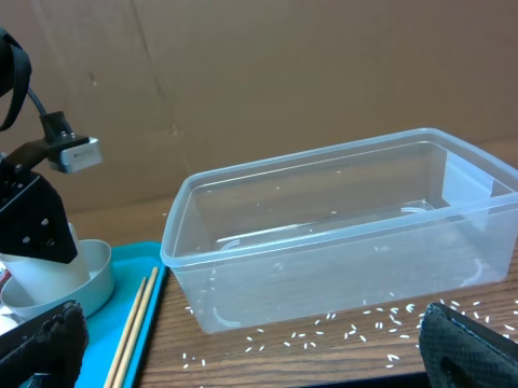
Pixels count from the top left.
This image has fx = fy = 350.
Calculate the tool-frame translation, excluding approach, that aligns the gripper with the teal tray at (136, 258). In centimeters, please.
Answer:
left 16.0 centimeters, down 21.0 centimeters
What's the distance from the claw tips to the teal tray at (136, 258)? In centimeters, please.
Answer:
about 42.0 centimeters
